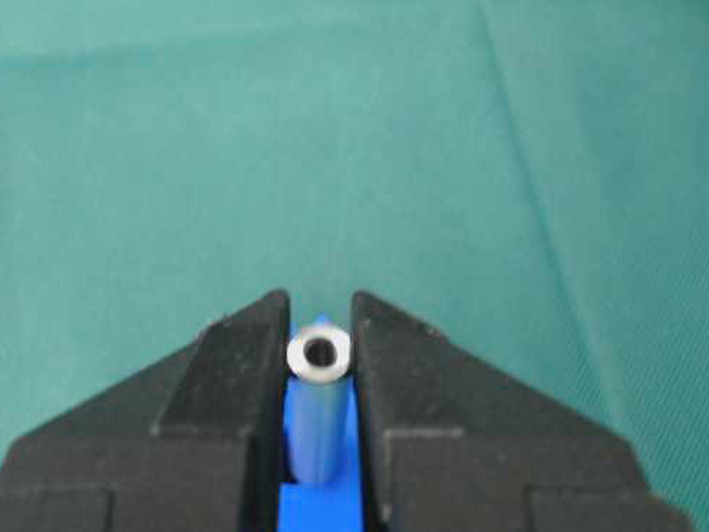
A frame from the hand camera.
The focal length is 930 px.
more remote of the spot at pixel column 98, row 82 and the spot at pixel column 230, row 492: The spot at pixel column 98, row 82.
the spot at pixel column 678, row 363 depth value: 0.261 m.
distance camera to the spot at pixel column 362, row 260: 0.276 m.
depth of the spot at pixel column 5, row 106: 0.301 m.
